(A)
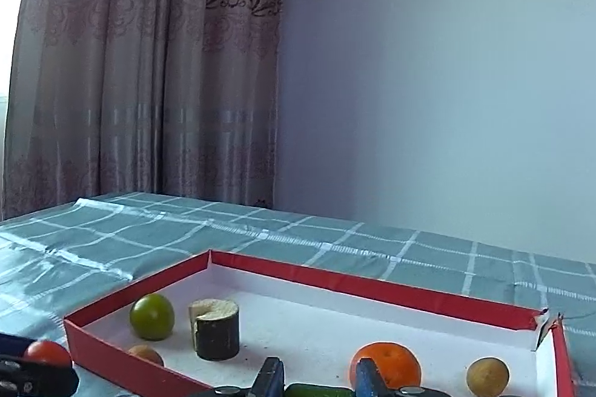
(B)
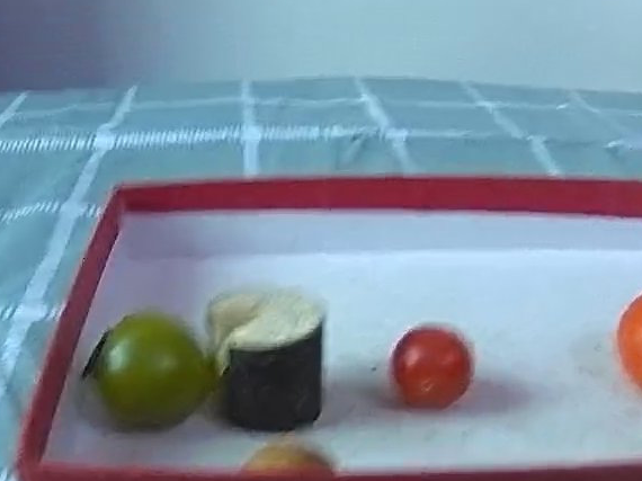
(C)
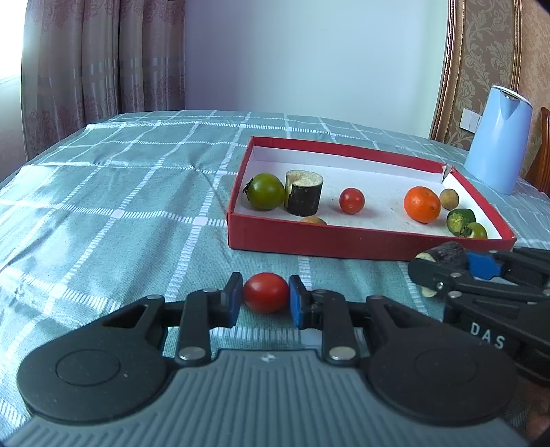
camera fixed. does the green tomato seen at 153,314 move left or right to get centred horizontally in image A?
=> right
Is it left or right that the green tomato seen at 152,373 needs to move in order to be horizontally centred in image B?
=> right
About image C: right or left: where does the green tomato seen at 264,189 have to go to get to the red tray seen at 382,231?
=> right
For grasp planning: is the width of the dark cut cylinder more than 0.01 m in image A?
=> Yep
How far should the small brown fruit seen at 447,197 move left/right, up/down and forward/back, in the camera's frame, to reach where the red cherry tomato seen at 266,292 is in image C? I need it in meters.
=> left: 0.239, down: 0.069, back: 0.137
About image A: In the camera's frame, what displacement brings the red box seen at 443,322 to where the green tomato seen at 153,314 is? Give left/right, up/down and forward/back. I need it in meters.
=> left: 0.227, up: 0.011, back: 0.044
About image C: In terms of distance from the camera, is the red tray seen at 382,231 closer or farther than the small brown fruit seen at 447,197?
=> closer
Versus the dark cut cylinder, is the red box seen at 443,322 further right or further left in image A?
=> right
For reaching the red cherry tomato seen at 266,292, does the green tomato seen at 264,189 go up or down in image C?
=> down
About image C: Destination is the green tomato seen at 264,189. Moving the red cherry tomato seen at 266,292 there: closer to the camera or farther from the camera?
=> farther
